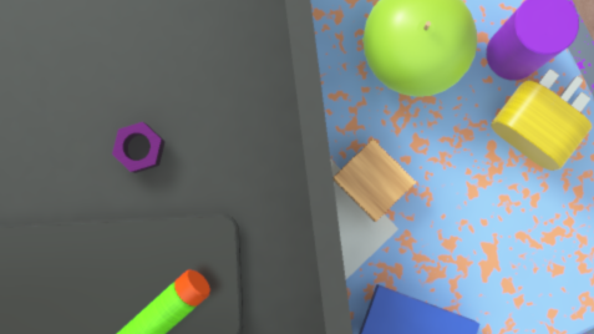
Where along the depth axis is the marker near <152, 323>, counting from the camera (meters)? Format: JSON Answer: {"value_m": 0.46}
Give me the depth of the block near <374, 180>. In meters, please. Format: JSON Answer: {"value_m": 0.48}
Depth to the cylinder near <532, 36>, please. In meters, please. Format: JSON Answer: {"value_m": 0.42}
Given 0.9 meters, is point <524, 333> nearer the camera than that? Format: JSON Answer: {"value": true}
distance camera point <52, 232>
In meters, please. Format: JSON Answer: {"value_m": 0.49}
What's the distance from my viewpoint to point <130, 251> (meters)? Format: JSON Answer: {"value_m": 0.49}
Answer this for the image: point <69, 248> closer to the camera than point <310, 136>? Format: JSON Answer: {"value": false}
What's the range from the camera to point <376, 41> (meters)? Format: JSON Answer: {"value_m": 0.46}
